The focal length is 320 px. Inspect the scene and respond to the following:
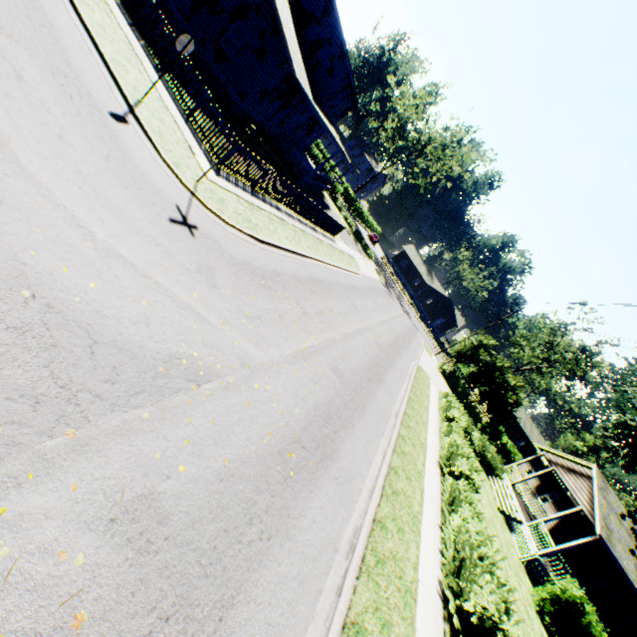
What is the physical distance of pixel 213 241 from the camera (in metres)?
8.84

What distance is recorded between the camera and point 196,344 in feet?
19.9

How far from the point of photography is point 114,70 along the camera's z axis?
9375mm

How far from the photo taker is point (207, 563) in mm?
4059

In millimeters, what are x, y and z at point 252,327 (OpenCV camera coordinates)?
(-1674, 239, 8055)

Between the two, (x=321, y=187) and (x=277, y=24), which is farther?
(x=321, y=187)

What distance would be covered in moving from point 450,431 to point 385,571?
44.3 ft

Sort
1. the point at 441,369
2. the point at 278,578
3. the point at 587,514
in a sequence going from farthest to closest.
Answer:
the point at 441,369 → the point at 587,514 → the point at 278,578

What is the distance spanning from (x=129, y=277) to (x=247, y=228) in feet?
20.5

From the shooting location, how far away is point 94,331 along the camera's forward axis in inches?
177

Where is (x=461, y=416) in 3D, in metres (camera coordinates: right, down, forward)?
(9.87, 6.78, 22.02)

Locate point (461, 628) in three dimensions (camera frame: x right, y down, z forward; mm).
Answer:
(3591, 7795, 8008)

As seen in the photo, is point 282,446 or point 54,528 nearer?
point 54,528

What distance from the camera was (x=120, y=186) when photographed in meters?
6.75

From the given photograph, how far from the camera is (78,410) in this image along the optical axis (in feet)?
12.4

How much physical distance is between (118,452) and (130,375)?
1093 millimetres

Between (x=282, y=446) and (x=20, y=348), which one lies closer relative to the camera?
(x=20, y=348)

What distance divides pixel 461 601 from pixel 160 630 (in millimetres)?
8344

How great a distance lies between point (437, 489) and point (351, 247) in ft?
81.8

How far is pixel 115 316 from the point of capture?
194 inches

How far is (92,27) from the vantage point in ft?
31.8

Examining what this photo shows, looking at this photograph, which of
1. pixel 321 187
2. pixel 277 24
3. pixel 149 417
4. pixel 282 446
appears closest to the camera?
pixel 149 417

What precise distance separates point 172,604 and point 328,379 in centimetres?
710
